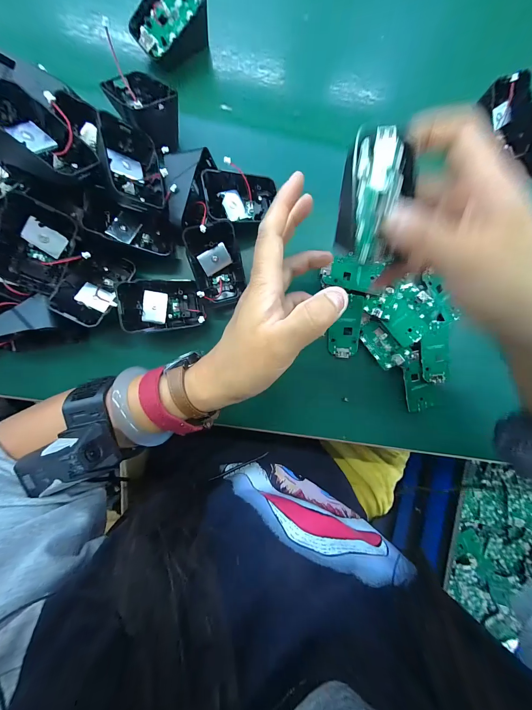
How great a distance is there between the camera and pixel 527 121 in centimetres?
26.0

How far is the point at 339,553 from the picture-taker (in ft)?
0.66

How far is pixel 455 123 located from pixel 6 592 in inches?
12.83

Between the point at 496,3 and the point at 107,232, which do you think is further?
the point at 496,3

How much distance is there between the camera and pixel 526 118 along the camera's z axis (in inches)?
10.20

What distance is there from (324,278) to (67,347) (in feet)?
0.85

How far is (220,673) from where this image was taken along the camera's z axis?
111 millimetres

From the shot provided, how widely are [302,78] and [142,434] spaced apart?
0.37 meters

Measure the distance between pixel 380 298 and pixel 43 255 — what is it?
30.6 cm

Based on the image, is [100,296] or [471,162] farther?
[100,296]

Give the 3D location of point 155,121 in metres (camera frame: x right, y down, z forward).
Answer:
(-0.095, -0.199, 0.224)

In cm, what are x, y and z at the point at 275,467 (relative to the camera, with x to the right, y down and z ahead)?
(1.1, 12.6, 29.4)

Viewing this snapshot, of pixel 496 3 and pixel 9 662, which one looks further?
pixel 496 3

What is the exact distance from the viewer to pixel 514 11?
0.48 meters

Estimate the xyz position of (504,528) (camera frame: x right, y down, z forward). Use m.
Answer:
(0.455, 0.331, 0.500)

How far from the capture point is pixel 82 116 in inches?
8.39

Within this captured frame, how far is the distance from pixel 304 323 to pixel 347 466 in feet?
1.16

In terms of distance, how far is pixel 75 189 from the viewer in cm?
19.8

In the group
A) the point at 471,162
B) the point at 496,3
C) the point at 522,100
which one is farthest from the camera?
the point at 496,3

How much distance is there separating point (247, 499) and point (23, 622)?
141 millimetres

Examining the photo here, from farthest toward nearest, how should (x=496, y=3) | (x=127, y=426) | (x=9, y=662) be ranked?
(x=496, y=3) → (x=127, y=426) → (x=9, y=662)

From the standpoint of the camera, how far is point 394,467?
1.458 feet

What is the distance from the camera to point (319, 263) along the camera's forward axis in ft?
0.72
